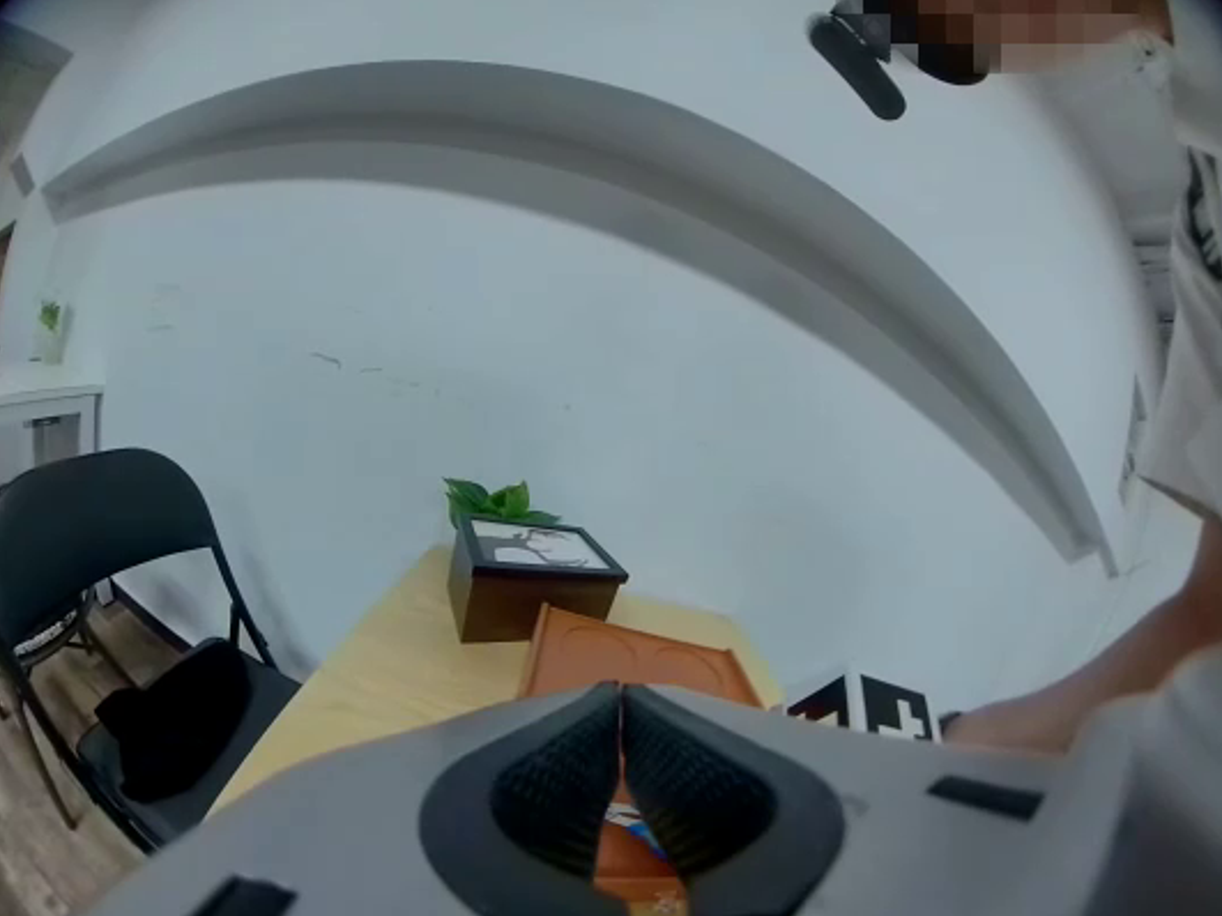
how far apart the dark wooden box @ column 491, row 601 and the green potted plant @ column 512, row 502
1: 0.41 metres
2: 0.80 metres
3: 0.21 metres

3: 0.21 metres

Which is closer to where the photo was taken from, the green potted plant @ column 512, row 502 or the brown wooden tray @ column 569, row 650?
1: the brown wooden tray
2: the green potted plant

1: the brown wooden tray

